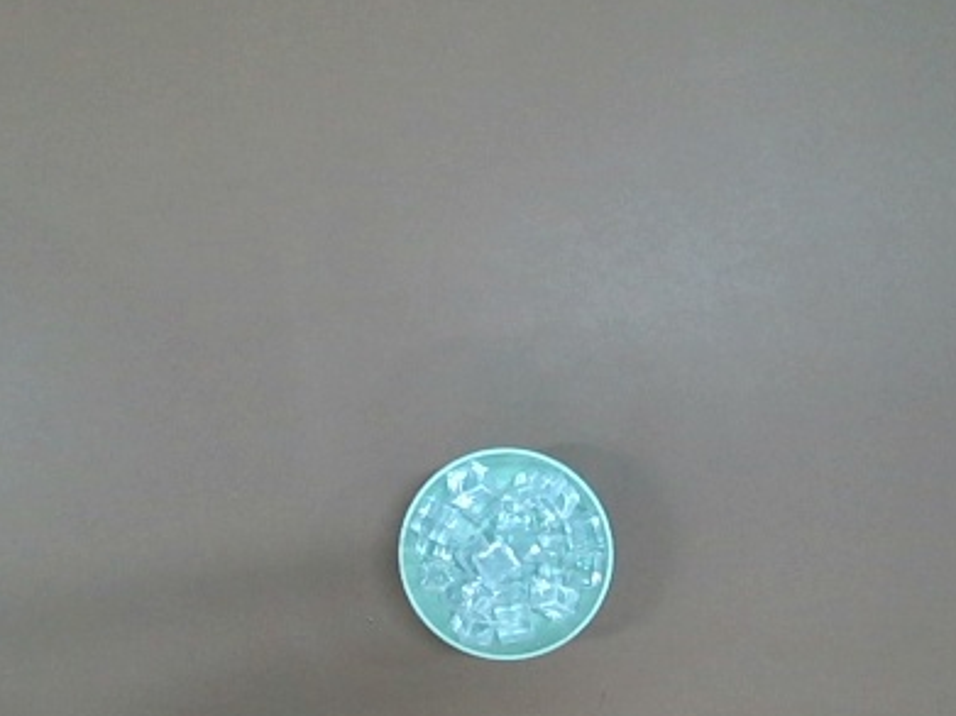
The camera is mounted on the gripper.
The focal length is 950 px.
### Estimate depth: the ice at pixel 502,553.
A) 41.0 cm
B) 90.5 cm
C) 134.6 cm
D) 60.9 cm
D)

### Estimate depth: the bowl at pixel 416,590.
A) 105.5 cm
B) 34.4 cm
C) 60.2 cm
C)

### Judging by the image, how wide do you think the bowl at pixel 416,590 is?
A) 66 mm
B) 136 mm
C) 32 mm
B)

